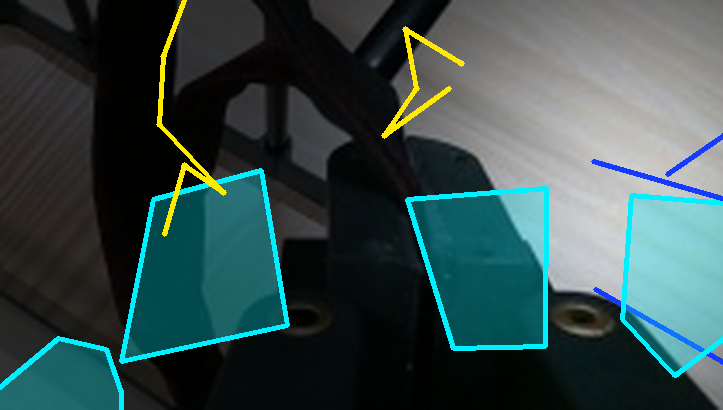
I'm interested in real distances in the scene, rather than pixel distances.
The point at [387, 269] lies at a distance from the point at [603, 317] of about 2 cm.
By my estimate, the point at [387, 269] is 8 cm from the camera.
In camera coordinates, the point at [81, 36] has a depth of 29 cm.
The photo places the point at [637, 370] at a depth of 7 cm.
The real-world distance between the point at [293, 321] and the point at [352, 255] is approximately 1 cm.
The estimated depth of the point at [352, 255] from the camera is 8 cm.
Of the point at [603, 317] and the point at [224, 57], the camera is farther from the point at [224, 57].
